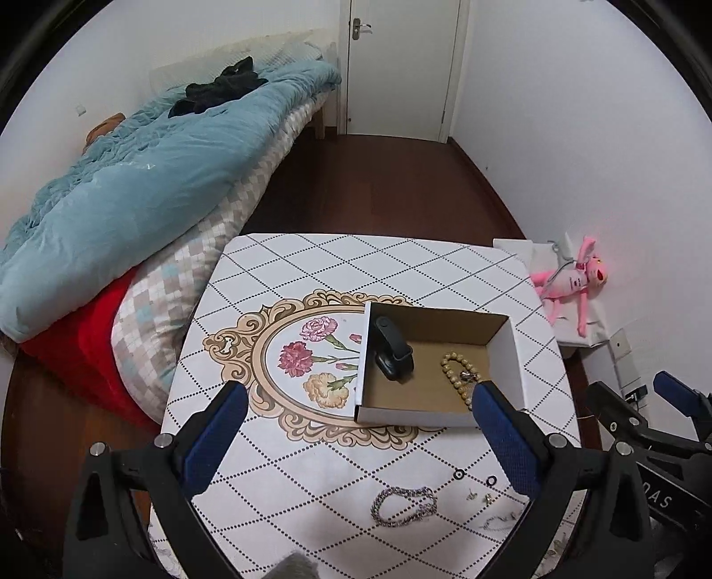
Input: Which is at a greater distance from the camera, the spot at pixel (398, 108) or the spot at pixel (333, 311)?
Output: My answer is the spot at pixel (398, 108).
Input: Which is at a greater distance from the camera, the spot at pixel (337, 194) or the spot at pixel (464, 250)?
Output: My answer is the spot at pixel (337, 194).
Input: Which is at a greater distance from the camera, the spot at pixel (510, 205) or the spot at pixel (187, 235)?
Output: My answer is the spot at pixel (510, 205).
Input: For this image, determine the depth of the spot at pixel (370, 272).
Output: Depth: 41.8 cm.
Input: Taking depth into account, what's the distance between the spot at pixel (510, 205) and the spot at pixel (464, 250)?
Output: approx 101.1 cm
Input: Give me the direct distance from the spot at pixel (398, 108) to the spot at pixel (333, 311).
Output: ~209.1 cm
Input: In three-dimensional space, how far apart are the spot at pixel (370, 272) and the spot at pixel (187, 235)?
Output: The distance is about 35.3 cm.
